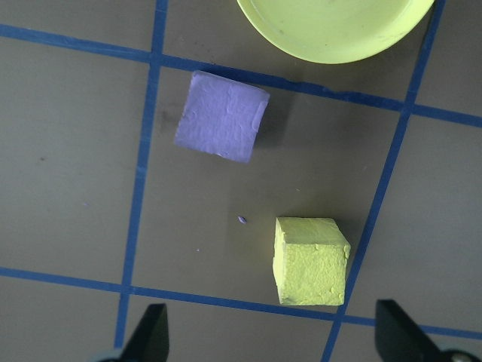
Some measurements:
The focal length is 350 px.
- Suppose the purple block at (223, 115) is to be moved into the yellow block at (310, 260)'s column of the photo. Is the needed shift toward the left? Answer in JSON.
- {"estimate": "no"}
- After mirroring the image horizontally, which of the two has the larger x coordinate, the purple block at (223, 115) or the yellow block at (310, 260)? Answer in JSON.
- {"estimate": "the purple block"}
